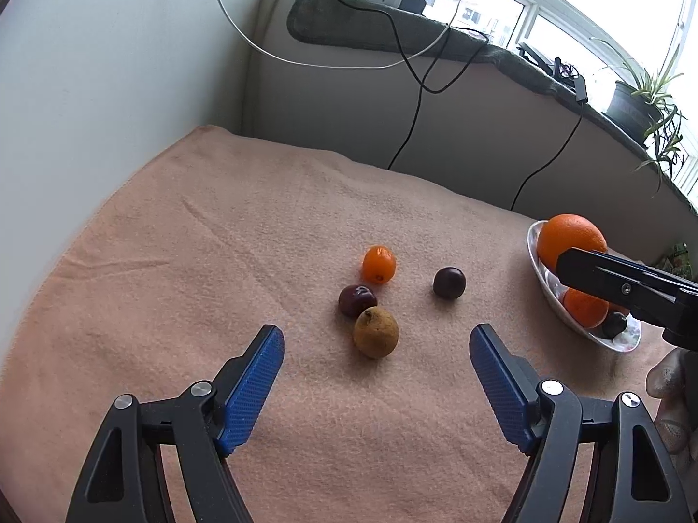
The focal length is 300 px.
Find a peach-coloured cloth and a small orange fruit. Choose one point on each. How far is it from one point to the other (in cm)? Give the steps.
Peach-coloured cloth: at (239, 227), depth ≈ 20.9 cm
Small orange fruit: at (379, 263), depth ≈ 20.5 cm
Offset in the image plane ≈ 11.0 cm
Depth offset = 20.9 - 20.5 = 0.4 cm
Straight-line distance = sqrt(offset in the image plane^2 + depth offset^2) = sqrt(11.0^2 + 0.4^2) = 11.0 cm
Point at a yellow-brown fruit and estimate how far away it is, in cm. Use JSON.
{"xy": [377, 332], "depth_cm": 16.1}
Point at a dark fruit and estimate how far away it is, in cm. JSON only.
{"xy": [614, 325], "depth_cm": 21.0}
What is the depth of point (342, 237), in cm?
23.4
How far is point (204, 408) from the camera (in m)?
0.062
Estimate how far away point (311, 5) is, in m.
0.306
